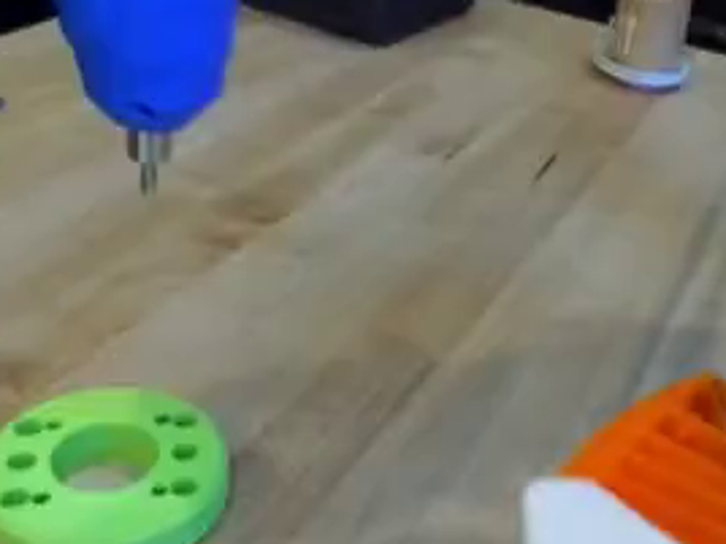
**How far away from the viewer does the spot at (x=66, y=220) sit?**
0.564 metres from the camera.

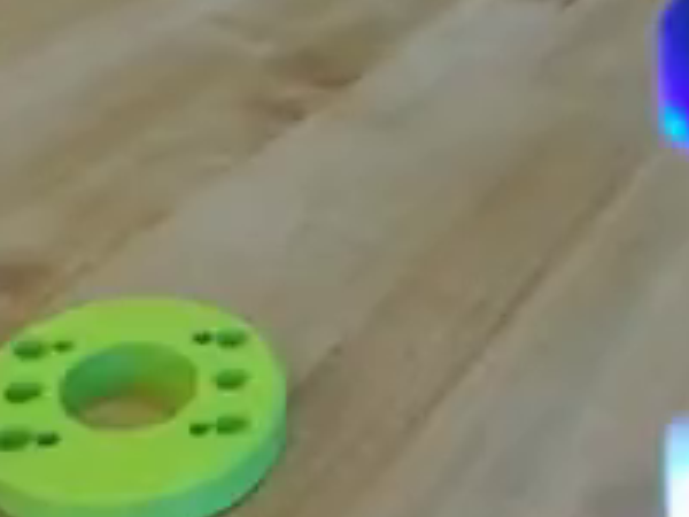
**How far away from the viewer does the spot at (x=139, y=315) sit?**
0.415 metres from the camera.

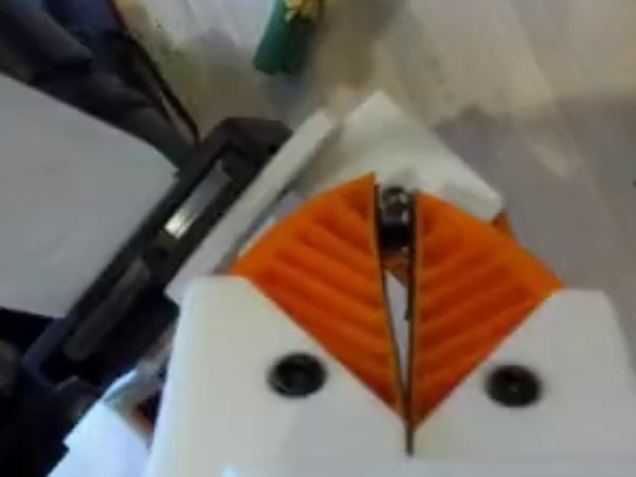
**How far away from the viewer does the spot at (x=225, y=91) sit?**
0.429 metres from the camera.

